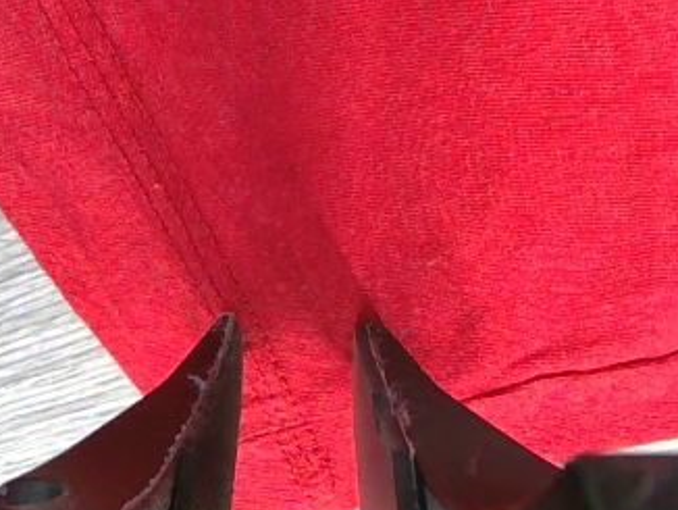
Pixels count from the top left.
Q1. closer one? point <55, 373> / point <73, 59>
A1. point <73, 59>

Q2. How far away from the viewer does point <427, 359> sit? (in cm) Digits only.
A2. 14.9

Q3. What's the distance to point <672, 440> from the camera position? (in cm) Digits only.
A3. 15.9

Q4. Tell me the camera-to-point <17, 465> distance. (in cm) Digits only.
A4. 18.6

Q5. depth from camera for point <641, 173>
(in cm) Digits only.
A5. 12.5

